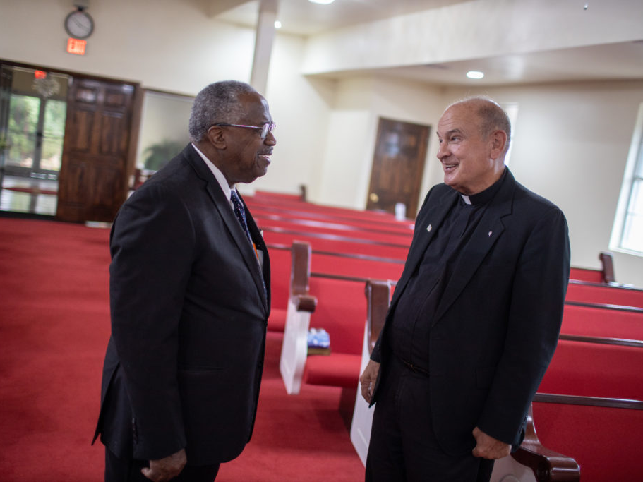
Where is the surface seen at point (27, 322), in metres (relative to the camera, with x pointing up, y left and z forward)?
(-0.54, 1.96, 3.74)

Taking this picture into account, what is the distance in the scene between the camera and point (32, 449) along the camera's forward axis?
2.24 m

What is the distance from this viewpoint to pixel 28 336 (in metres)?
3.49

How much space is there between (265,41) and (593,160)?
4.23 meters

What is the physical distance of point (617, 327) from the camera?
2594mm

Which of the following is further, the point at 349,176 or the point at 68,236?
the point at 349,176

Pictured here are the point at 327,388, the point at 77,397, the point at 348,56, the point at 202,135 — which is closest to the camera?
the point at 202,135

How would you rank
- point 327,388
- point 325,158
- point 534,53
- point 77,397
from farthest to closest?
point 325,158
point 534,53
point 327,388
point 77,397

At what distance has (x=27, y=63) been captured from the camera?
7.75 meters

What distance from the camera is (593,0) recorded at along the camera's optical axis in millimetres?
4642

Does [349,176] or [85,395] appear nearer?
[85,395]

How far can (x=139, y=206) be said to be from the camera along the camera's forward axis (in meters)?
1.09

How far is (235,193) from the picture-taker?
136 centimetres

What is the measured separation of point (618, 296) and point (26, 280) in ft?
14.7

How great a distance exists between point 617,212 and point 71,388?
240 inches

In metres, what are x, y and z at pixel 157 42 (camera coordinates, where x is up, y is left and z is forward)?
(2.92, 2.41, 8.33)

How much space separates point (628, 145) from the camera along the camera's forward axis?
21.3 ft

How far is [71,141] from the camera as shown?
8.11 m

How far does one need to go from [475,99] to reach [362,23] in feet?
22.8

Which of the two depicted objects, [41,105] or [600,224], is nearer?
[600,224]

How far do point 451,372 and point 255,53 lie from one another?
6.39 m

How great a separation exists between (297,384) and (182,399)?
6.05ft

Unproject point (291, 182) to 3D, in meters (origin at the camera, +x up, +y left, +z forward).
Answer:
(1.00, 0.52, 9.69)
